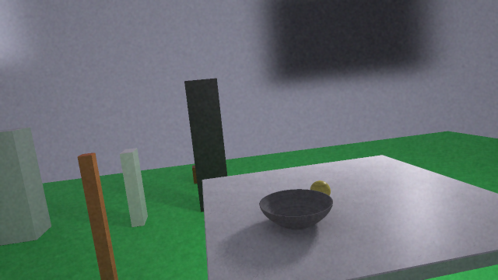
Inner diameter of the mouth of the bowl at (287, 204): 17.0cm
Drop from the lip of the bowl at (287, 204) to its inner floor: 4.6cm
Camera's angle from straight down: 80 degrees
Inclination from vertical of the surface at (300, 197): 37 degrees
